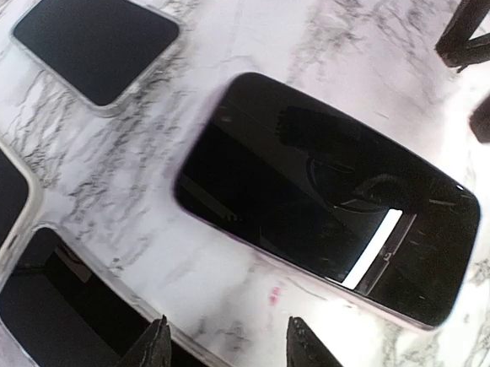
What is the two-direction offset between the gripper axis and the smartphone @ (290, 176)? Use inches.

The in-plane displacement from the gripper axis to the smartphone @ (290, 176) amounts to 1.0 inches right and 1.6 inches up.

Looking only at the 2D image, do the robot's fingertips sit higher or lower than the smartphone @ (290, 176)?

The robot's fingertips are lower in the 2D image.

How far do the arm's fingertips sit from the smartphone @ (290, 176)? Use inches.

The fingertips are 2.6 inches from the smartphone @ (290, 176).

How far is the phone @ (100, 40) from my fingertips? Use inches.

My estimate: 6.9 inches.

